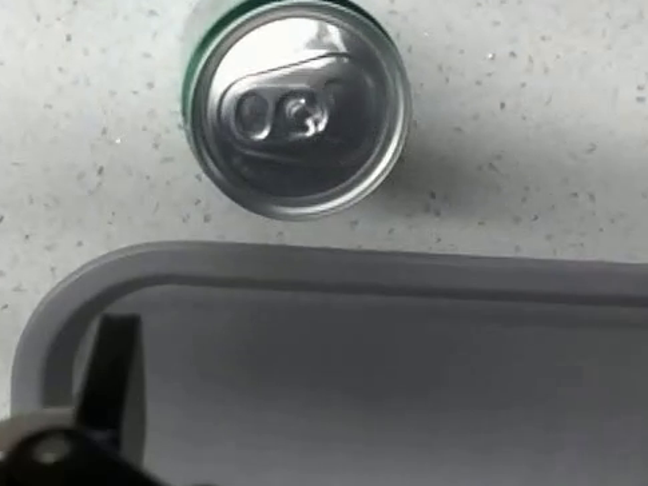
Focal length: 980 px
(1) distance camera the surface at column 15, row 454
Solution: ~109 millimeters
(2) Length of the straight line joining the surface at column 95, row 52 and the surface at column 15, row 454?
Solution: ~235 millimeters
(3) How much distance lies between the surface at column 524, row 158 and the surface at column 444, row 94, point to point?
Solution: ~38 millimeters
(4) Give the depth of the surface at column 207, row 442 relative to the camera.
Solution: ~371 millimeters
